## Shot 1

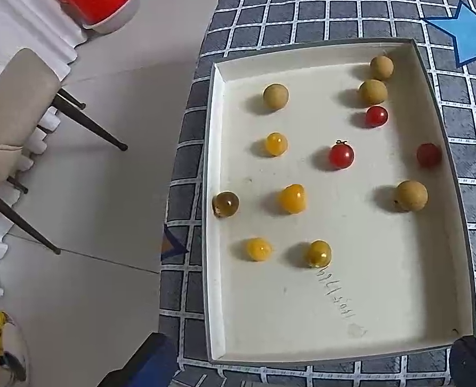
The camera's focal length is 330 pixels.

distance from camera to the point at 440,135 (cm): 24
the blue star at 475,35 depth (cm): 29
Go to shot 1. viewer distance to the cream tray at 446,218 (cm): 24
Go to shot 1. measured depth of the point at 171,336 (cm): 28
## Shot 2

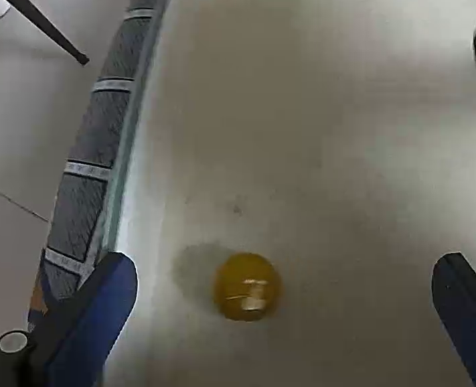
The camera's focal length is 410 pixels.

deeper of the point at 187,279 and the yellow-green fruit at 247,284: point at 187,279
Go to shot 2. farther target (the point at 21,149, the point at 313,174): point at 21,149
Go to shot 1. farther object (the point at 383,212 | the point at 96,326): point at 96,326
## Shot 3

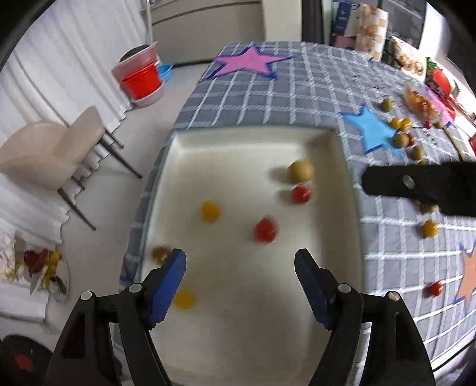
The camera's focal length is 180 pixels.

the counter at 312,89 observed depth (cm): 28
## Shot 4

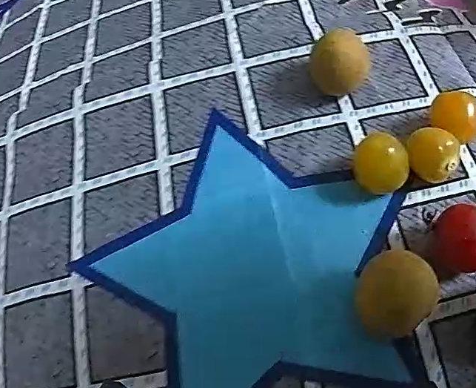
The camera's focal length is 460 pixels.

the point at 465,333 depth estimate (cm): 13
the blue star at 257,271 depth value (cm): 15
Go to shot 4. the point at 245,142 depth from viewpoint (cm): 18
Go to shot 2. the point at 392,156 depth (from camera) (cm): 14
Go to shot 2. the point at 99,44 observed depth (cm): 95
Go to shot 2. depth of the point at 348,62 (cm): 16
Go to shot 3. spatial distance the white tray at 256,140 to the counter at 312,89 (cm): 18
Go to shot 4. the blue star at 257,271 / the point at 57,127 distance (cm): 12
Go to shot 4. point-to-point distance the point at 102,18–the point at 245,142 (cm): 14
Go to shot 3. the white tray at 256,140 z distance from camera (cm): 23
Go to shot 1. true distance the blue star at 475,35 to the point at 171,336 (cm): 48
